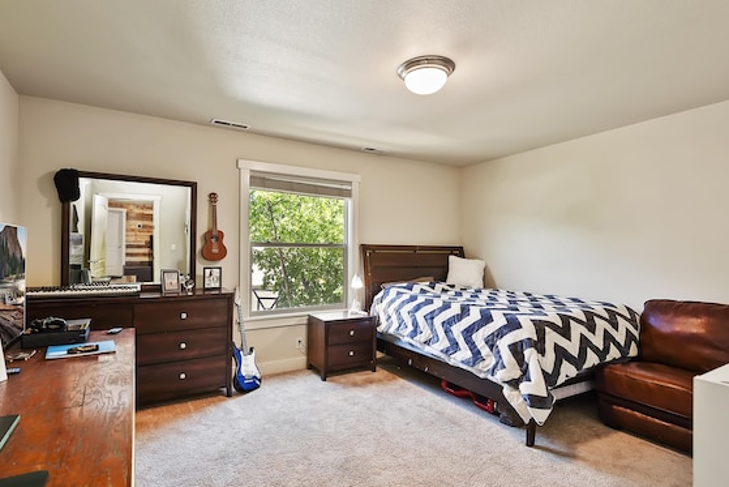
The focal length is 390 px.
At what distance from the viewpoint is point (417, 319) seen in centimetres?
350

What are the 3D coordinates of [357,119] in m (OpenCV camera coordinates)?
(-0.06, -1.06, 3.32)

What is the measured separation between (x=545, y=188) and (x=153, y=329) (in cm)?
398

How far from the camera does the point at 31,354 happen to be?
166cm

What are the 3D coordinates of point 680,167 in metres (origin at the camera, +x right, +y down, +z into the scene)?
(2.54, -0.61, 3.21)

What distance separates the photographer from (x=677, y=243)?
3.20 meters

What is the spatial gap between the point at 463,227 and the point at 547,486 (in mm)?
3511

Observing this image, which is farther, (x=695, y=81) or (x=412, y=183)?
(x=412, y=183)

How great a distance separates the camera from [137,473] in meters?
2.07

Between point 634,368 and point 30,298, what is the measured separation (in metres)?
4.10

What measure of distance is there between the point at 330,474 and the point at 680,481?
1.87 metres

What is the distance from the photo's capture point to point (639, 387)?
2.60 meters

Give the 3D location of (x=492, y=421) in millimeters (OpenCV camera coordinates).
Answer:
(930, 1296, 2839)

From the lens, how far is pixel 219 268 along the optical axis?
11.4ft

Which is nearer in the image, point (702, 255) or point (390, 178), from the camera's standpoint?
point (702, 255)

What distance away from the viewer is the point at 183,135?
3402 millimetres

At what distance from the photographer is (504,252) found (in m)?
4.66

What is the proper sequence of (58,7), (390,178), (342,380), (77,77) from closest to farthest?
(58,7) < (77,77) < (342,380) < (390,178)

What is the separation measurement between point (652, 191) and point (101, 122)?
15.1 feet

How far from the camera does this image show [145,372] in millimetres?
2803

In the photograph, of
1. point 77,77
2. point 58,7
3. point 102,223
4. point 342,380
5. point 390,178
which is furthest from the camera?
point 390,178

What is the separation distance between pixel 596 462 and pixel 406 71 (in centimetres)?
258

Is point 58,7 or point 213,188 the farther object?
point 213,188
